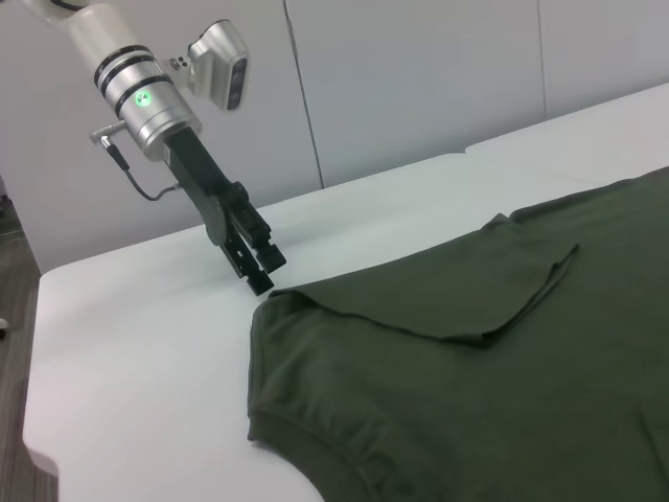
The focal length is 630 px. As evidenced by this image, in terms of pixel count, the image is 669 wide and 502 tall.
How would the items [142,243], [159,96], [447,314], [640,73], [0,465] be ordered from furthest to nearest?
1. [0,465]
2. [640,73]
3. [142,243]
4. [159,96]
5. [447,314]

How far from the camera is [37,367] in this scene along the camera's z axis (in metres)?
0.543

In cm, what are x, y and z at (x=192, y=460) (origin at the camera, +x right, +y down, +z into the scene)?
(-8.9, 12.5, 38.5)

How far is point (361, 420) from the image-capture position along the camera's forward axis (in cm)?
38.0

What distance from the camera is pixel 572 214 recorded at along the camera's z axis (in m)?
0.625

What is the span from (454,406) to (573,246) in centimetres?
23.9

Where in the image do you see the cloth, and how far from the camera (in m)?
(460,397), 0.384 m

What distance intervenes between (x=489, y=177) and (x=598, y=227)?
0.236 meters

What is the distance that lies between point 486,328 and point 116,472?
260 millimetres

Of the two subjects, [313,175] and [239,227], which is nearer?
[239,227]

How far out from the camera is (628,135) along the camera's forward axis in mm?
849

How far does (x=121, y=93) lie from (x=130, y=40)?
0.052 m

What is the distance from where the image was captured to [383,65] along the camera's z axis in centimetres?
92.5

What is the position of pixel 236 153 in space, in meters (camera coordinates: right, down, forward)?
(-0.146, -0.140, 0.892)

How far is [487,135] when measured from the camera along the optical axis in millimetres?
1021

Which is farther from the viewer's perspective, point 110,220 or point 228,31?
point 110,220

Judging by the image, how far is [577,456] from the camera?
324mm

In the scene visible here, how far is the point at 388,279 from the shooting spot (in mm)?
559
